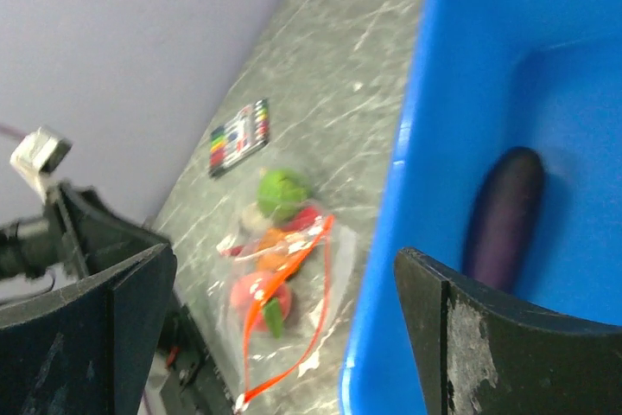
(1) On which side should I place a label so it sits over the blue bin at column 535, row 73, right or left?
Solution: right
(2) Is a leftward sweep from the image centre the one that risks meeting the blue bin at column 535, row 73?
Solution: no
